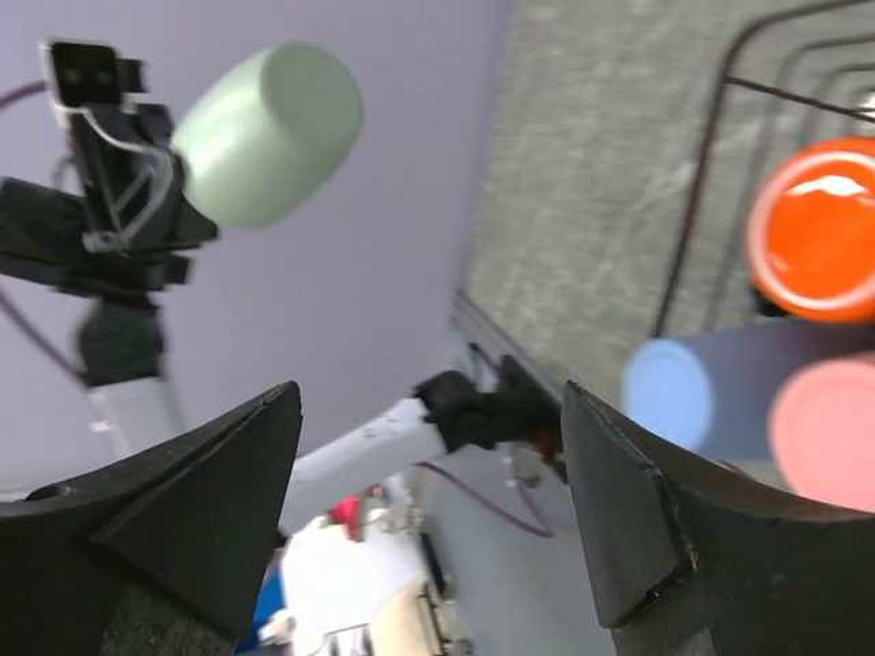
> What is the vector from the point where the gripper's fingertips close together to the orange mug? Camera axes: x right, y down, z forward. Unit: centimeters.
17.2, -5.8, 9.6
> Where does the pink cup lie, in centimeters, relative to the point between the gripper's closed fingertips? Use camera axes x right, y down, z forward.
14.5, 1.8, 4.8
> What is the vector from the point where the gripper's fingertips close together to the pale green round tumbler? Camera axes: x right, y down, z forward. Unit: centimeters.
-7.2, -10.8, 9.2
